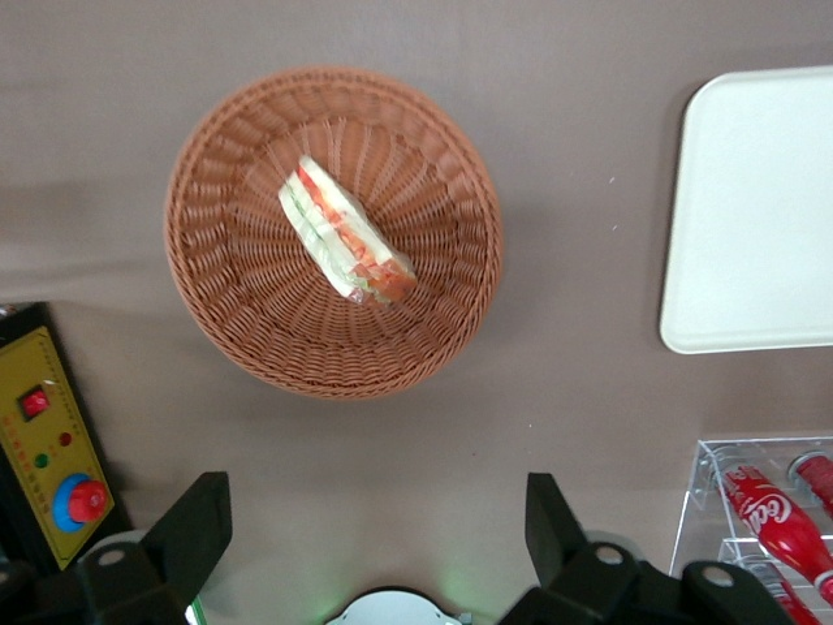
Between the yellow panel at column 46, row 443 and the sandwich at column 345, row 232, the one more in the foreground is the sandwich.
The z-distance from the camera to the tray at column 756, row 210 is 47.7 centimetres.
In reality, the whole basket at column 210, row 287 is 28.9 centimetres wide.
